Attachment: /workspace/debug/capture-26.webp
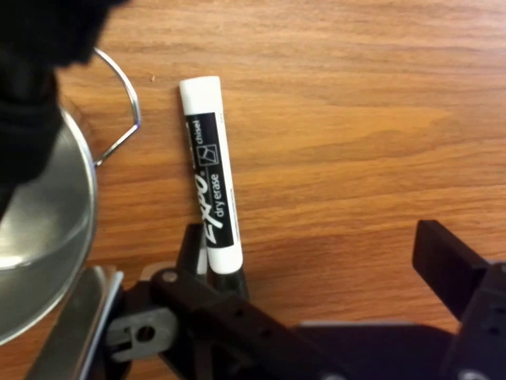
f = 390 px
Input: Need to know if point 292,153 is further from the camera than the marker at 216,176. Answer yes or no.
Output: yes
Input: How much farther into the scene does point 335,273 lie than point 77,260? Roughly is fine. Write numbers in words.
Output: ten centimetres
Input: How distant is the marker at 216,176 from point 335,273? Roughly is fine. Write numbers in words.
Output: ten centimetres
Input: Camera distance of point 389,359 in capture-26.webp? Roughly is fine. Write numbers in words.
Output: eight centimetres
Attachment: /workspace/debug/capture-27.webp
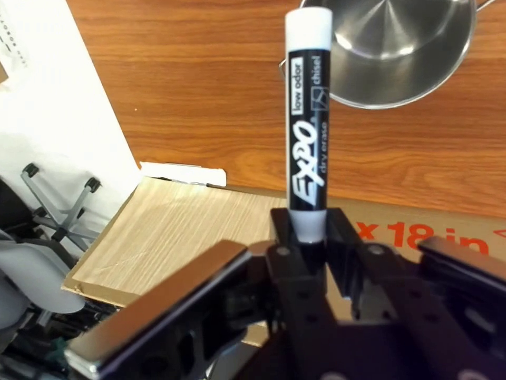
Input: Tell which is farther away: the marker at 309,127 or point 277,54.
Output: point 277,54
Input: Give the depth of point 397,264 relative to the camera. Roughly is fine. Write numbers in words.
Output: twelve centimetres
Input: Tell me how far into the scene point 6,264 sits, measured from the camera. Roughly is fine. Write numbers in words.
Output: one hundred seventy-one centimetres
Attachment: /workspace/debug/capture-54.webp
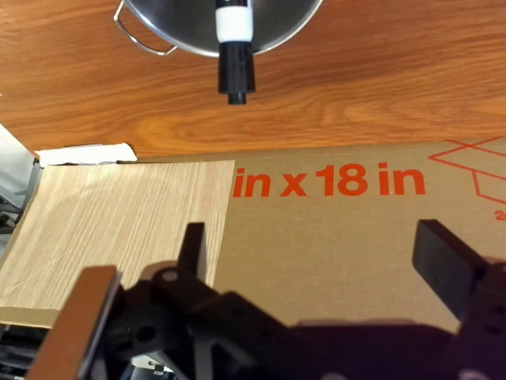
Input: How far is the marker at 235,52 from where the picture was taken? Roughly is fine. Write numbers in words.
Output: sixteen centimetres
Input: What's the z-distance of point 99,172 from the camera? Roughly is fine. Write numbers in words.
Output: forty-one centimetres
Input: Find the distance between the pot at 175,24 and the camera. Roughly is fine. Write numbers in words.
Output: nineteen centimetres
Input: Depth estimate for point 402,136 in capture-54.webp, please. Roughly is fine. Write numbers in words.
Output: thirty-one centimetres
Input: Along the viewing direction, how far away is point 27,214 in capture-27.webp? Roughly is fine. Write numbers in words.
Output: two hundred twenty-five centimetres
